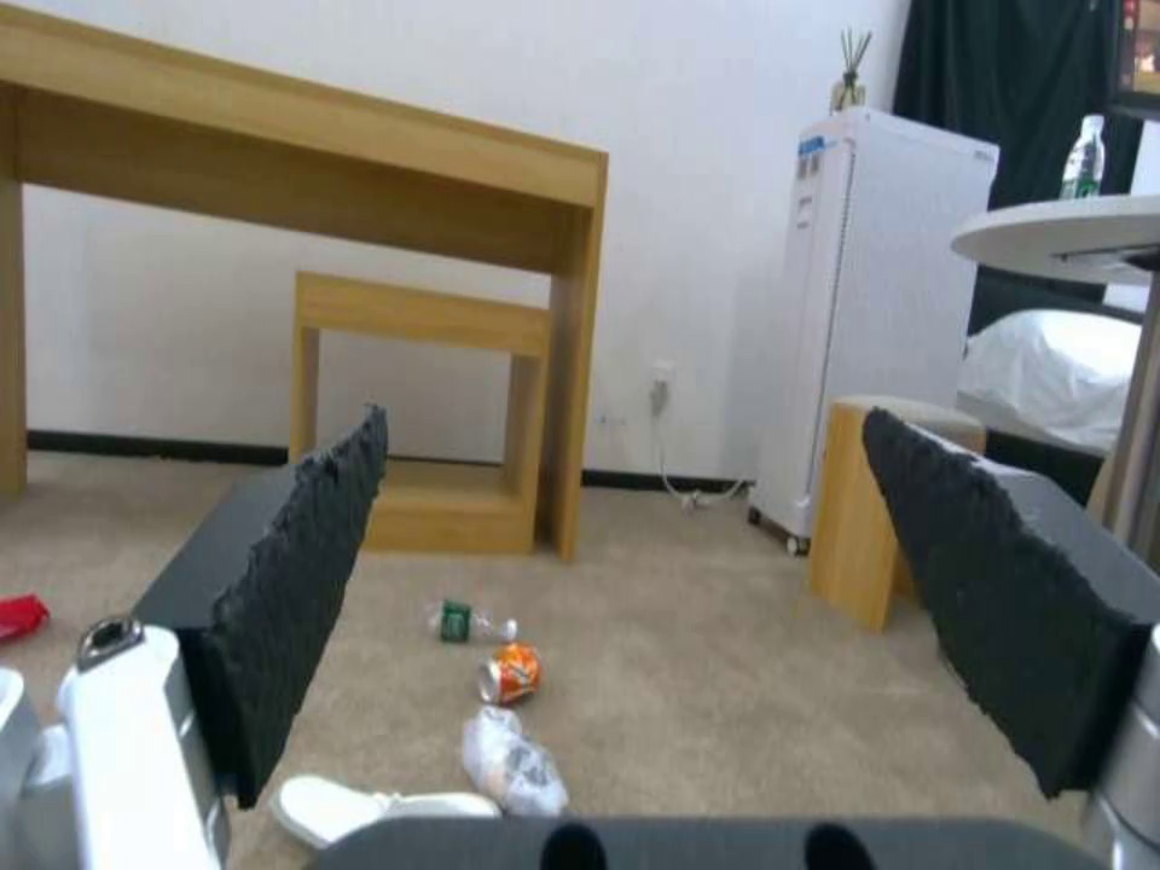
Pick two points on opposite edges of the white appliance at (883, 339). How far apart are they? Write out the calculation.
Actual size ≈ 59.6 cm
Edge pixels: (773, 320), (962, 354)
Apparent size = √((962 - 773)² + (354 - 320)²) = 192 px
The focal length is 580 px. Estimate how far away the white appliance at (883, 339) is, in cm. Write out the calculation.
Depth = focal length × actual size / apparent size = 580 × 59.6 / 192 = 180.0 cm
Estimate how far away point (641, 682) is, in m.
1.069
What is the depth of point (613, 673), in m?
1.079
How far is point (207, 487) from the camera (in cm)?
160.2
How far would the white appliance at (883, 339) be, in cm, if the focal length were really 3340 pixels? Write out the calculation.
Depth = focal length × actual size / apparent size = 3340 × 59.6 / 192 = 1036.8 cm
